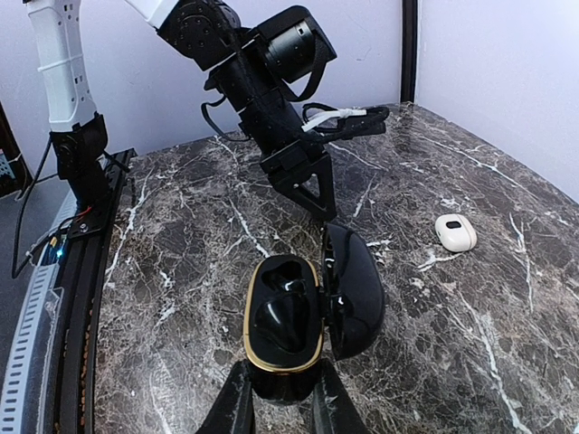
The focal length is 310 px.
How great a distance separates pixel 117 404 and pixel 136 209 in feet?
0.999

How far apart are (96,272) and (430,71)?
0.819m

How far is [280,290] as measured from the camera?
0.093m

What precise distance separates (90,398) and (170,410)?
3.24 inches

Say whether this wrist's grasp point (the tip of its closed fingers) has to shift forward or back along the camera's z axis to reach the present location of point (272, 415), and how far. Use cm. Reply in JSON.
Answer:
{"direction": "forward", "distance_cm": 11.0}

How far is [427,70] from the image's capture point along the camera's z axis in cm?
67.4

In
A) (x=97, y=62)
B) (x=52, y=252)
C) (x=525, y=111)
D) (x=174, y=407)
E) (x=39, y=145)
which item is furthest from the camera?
(x=39, y=145)

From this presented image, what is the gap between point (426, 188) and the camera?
41.7 cm

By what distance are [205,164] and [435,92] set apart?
1.910 ft

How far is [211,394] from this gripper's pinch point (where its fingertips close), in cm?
16.5

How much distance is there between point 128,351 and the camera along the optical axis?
0.832ft

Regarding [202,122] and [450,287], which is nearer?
[450,287]

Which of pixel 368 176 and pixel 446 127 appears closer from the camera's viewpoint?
pixel 368 176

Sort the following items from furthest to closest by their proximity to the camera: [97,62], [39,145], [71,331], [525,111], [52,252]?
1. [39,145]
2. [97,62]
3. [525,111]
4. [52,252]
5. [71,331]

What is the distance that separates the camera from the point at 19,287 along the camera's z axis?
32.0 cm

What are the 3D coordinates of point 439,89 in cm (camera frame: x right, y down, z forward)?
(39.2, -31.9, 65.5)

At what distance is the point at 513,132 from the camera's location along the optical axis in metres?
0.483

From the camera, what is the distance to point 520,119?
0.455m

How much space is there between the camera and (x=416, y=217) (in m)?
0.369

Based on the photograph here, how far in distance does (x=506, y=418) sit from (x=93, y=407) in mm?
347

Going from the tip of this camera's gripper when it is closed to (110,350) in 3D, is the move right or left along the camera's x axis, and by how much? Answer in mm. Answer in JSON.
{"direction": "left", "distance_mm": 167}

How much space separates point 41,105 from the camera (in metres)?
0.506

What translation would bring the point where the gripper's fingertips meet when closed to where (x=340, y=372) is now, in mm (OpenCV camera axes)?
(48, 73, 134)

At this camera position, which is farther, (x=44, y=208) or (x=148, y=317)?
(x=44, y=208)

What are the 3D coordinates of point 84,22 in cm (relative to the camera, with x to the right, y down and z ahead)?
(-39.6, -39.5, 45.2)

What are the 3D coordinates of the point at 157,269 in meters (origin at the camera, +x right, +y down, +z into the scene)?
(-0.143, 0.060, 0.339)

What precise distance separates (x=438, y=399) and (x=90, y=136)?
1.692ft
